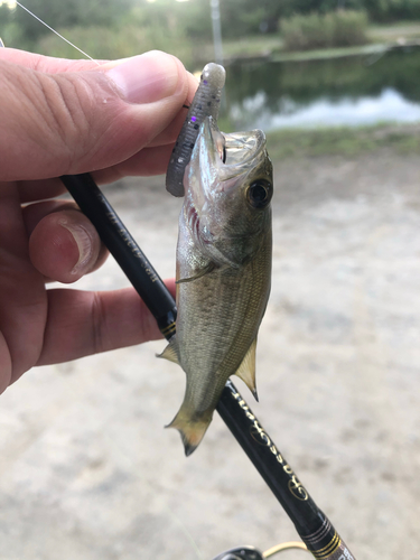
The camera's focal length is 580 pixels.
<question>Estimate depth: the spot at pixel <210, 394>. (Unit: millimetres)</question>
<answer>152 millimeters</answer>
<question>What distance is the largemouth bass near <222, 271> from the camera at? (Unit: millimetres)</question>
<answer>141 millimeters</answer>
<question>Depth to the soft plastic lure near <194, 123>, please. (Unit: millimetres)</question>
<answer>134 millimeters</answer>
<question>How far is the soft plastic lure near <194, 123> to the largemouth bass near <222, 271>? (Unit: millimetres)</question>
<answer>35 millimeters</answer>
